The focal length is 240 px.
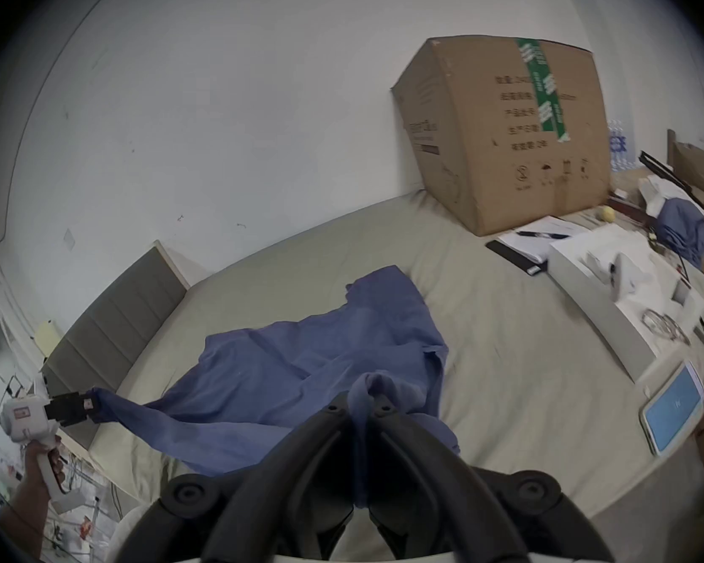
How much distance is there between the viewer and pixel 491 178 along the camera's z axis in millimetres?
471

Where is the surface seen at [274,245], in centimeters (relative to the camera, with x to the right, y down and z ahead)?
(-39.1, -18.4, 116.8)

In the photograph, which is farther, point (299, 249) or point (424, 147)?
point (299, 249)

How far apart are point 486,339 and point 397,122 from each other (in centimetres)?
98.7

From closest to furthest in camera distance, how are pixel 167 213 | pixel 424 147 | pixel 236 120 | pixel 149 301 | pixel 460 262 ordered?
pixel 460 262, pixel 424 147, pixel 236 120, pixel 149 301, pixel 167 213

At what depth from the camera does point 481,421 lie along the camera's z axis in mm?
228

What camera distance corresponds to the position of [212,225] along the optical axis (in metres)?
1.16

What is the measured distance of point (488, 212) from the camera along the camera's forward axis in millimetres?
519

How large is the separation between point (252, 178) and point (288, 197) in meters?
0.21

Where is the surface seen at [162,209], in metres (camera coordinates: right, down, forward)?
(-1.100, -0.433, 1.081)

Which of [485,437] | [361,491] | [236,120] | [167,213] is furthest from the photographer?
[167,213]

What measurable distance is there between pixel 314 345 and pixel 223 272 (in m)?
1.02

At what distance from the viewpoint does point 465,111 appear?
395 millimetres

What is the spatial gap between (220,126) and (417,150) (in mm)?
918

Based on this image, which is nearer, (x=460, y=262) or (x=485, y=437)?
(x=485, y=437)

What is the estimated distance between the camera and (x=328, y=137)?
3.116ft

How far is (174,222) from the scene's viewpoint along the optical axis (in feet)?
3.71

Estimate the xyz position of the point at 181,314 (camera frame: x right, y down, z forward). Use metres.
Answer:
(-0.828, 0.148, 0.973)

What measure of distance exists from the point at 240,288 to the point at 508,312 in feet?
2.89

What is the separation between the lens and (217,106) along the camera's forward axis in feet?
2.71

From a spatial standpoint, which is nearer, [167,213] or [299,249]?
[299,249]

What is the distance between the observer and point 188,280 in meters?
1.33

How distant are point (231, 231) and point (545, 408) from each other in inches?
54.56
